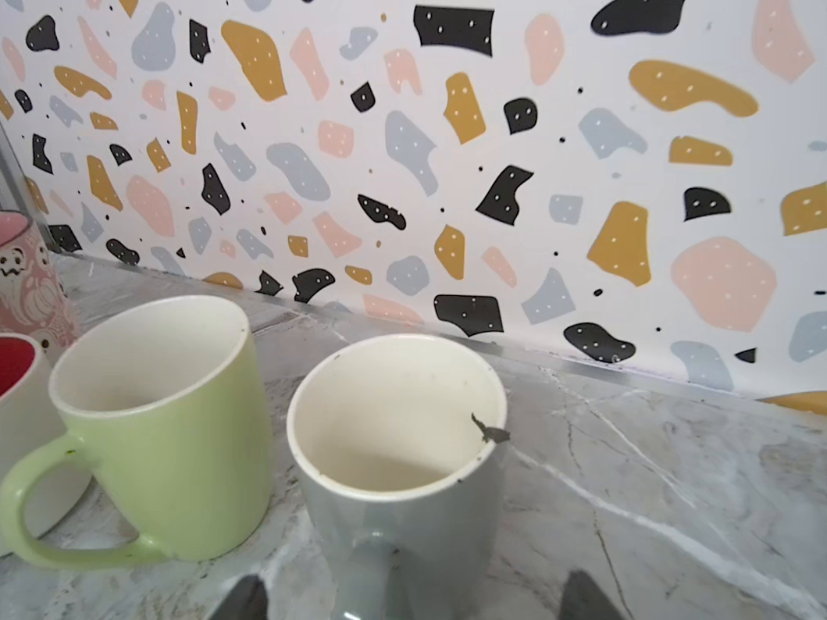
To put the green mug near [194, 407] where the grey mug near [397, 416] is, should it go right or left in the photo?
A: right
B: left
A
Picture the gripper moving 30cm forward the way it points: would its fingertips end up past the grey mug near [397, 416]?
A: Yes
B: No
A
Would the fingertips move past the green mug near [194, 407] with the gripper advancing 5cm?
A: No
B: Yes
A
